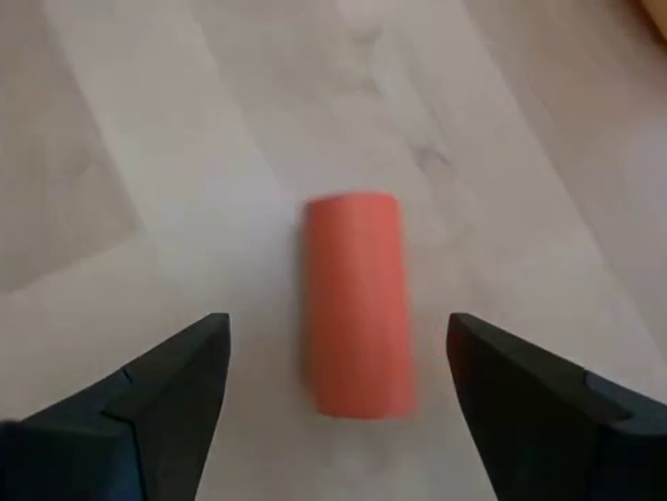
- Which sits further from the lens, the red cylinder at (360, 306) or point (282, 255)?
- Point (282, 255)
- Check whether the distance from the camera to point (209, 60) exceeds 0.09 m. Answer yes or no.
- Yes
